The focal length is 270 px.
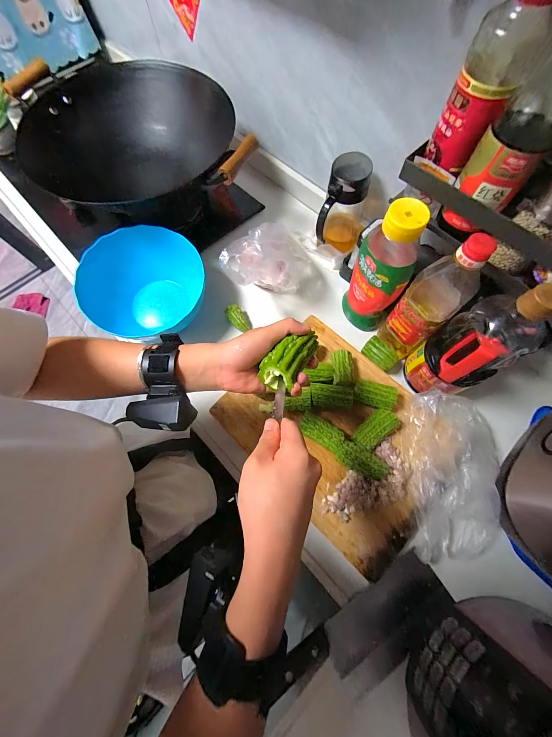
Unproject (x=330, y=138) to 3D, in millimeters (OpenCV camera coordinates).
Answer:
(107, -448, 527)

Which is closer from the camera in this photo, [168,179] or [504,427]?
[504,427]

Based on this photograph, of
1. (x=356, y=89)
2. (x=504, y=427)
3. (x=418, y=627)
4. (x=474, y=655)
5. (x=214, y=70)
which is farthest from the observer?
(x=214, y=70)

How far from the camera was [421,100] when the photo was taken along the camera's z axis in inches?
14.92

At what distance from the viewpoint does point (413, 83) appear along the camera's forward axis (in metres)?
0.372

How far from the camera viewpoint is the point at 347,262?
58.5 cm

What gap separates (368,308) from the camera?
19.11 inches

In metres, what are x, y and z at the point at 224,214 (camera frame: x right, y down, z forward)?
(-0.149, -0.443, 0.781)

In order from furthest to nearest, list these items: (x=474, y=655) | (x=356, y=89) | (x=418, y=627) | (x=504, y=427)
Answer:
(x=504, y=427), (x=356, y=89), (x=418, y=627), (x=474, y=655)

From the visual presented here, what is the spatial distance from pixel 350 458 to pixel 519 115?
43.8cm

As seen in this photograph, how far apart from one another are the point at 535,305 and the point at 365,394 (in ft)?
0.773

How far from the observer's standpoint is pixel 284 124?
59.1 cm

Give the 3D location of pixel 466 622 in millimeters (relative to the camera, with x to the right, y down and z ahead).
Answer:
(230, 306, 318)

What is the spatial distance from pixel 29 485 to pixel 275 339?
0.718 ft

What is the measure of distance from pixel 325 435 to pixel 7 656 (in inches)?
14.28

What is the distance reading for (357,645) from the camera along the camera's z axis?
0.377 metres

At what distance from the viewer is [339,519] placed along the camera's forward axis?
413mm

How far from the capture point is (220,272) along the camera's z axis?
622 millimetres

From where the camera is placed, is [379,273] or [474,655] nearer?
[474,655]

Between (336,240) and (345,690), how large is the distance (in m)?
0.748

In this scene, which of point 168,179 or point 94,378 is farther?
point 168,179

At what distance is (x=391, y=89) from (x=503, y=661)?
2.344 feet

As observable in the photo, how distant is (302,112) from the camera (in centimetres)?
53.3
